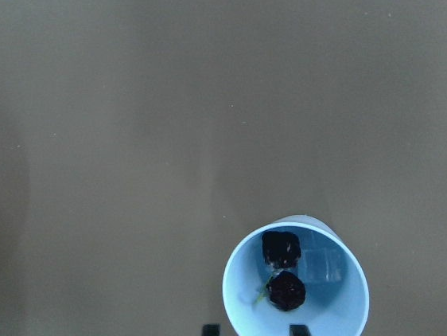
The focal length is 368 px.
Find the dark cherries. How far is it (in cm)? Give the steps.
Location: (283, 273)
Edge pixels: (273, 304), (298, 279)
Apparent span = √((298 - 273)² + (304 - 279)²) = 35 px
Physical span ≈ 2.3 cm
Depth = focal length × physical span / apparent span = 368 × 2.3 / 35 = 24.2 cm
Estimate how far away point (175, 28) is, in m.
0.304
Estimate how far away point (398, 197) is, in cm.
25.7
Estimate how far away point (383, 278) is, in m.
0.259
